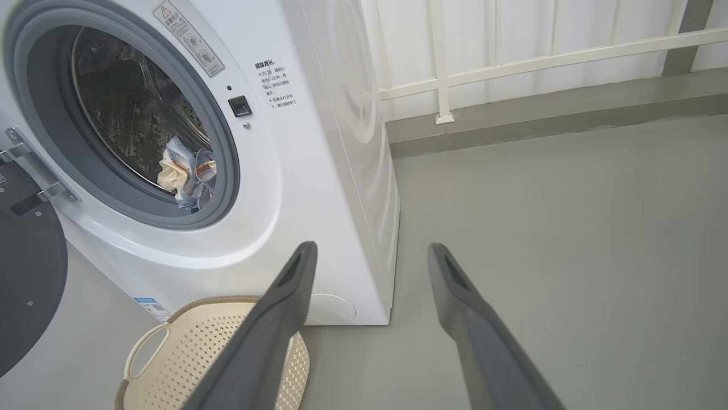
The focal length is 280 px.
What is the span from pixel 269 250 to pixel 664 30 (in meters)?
1.36

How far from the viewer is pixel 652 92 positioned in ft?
2.83

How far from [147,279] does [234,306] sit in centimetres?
19.5

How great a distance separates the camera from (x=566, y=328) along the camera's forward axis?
1.449 ft

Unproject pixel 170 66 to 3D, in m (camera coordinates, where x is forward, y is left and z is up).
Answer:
(0.297, 0.213, 0.154)

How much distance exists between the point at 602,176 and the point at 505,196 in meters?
0.25

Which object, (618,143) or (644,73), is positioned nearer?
(618,143)

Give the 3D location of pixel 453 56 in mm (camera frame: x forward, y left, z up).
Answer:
(986, -322, 540)

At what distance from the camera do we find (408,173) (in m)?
0.96

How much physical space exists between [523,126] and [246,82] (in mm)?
938

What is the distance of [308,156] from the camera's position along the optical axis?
32.4cm

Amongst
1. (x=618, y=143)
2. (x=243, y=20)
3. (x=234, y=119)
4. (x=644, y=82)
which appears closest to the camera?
(x=243, y=20)

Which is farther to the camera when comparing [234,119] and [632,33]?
[632,33]

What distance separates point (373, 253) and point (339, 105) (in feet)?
0.76

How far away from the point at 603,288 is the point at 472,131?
0.65 meters

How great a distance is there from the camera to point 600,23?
861 millimetres

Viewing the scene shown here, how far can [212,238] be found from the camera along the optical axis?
0.47 metres

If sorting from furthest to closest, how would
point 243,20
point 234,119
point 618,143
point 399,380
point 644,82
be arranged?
1. point 644,82
2. point 618,143
3. point 399,380
4. point 234,119
5. point 243,20

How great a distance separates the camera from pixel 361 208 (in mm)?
414

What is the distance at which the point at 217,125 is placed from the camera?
0.33m

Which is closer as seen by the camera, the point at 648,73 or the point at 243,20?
the point at 243,20

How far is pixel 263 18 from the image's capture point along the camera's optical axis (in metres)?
0.25

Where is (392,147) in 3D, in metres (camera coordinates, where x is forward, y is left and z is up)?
(1.034, -0.106, 0.219)
